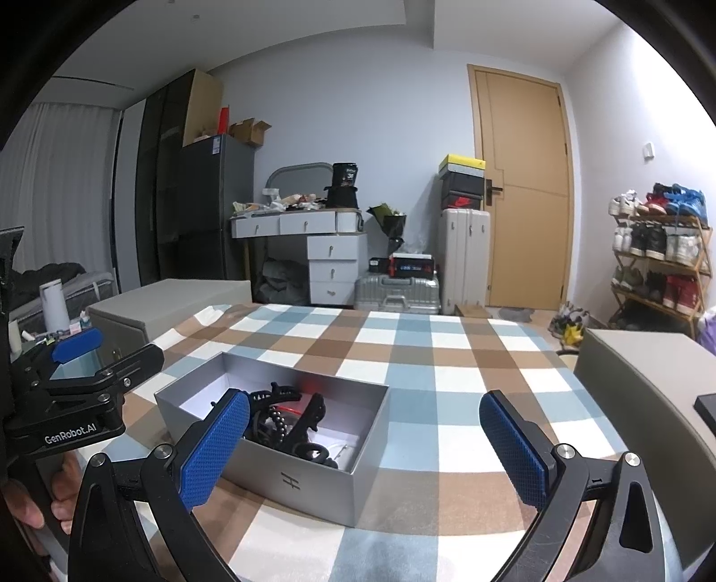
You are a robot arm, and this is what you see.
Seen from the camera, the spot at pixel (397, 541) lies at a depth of 5.3 in.
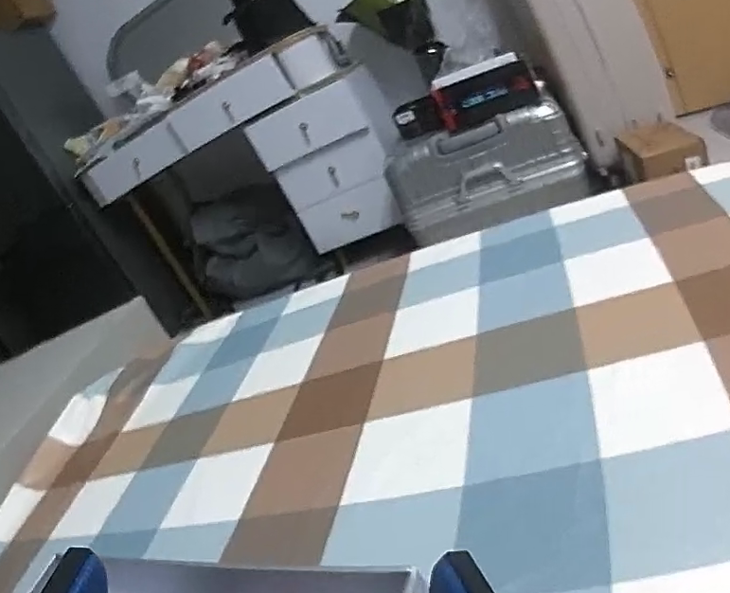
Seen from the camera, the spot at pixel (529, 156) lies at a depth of 52.1 in.
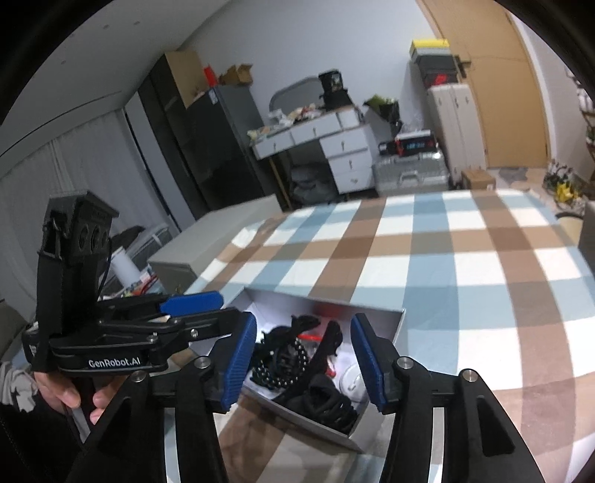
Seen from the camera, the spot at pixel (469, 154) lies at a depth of 42.9 in.
